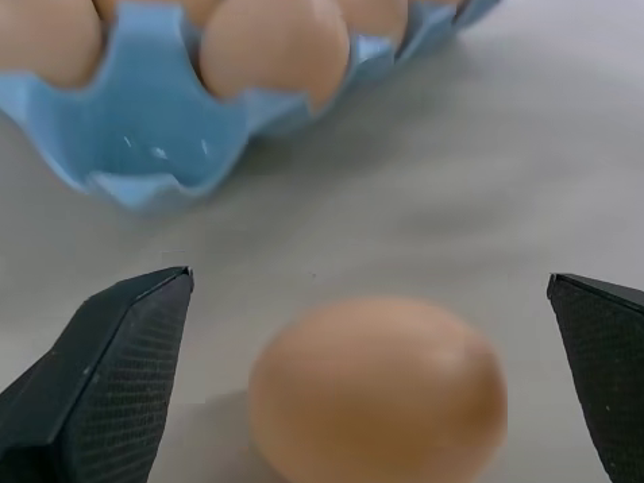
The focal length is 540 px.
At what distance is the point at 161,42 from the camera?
147mm

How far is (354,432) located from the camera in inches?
3.58

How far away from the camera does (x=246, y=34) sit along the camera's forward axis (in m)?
0.153

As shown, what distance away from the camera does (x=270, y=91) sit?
156 millimetres

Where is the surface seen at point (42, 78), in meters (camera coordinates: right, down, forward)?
(-0.075, -0.044, 0.145)

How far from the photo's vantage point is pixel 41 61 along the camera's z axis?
5.72 inches

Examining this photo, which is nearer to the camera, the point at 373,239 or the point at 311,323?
the point at 311,323

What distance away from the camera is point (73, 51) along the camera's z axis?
151 millimetres

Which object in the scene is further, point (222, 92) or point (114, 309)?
point (222, 92)

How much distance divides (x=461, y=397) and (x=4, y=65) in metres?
0.140

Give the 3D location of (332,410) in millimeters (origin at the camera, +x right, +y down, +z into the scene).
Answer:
(2, 30, 92)

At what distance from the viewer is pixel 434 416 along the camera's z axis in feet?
0.299

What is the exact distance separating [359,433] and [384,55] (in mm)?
138

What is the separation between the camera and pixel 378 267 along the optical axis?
155 millimetres

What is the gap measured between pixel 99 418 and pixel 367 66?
15.3cm

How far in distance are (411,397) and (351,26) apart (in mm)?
134

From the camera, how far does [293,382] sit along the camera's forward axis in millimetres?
97

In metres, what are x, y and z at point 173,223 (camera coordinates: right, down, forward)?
(-0.042, -0.005, 0.152)

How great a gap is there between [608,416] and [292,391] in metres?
0.052

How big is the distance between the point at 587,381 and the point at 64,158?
132 millimetres

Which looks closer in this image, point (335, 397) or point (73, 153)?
point (335, 397)

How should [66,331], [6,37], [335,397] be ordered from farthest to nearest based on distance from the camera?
[6,37] > [335,397] > [66,331]

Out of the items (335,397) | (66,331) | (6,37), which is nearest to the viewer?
(66,331)
